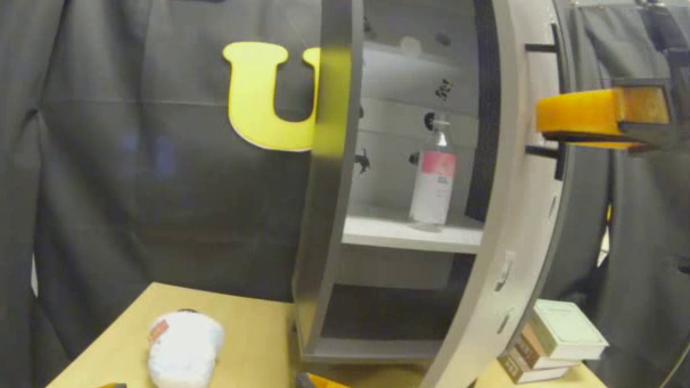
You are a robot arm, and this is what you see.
**Question:** Please identify which of the point at (371, 116) and the white pouch seen at (182, 352) is nearest the camera. Tell me briefly.
**Answer:** The white pouch seen at (182, 352) is in front.

**Question:** Can you measure the bottle seen at (433, 180) to the white pouch seen at (182, 352)? Tell me briefly.
**Answer:** About 519 mm, straight-line.

**Question:** Work out whether the bottle seen at (433, 180) or the point at (478, 85) is the more distant one. Tell me briefly.
**Answer:** Probably the point at (478, 85).

